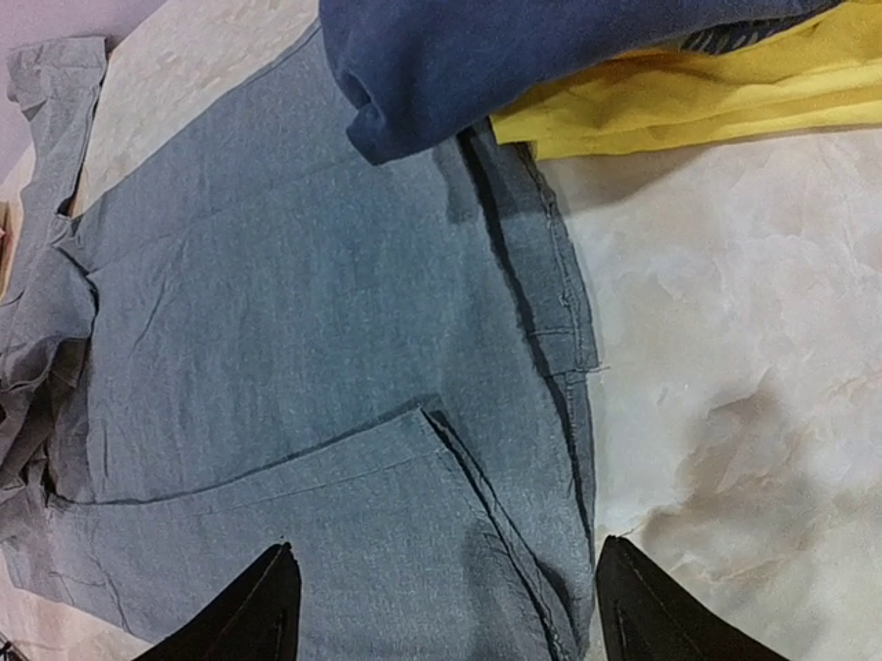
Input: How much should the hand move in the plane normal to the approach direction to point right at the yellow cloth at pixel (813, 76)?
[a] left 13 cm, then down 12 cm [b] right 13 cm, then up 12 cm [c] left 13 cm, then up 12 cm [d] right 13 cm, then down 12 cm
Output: [b]
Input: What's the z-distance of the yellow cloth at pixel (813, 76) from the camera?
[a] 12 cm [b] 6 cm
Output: [a]
